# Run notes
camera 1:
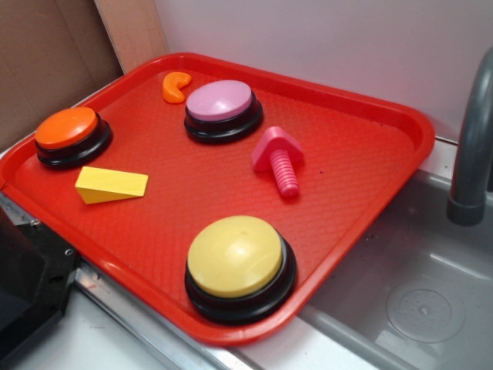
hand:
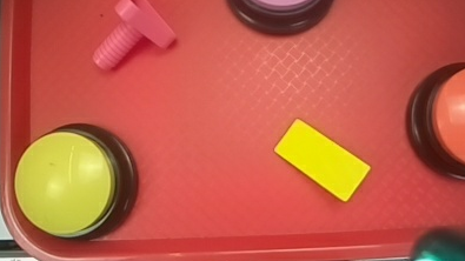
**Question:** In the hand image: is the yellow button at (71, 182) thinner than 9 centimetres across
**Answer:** yes

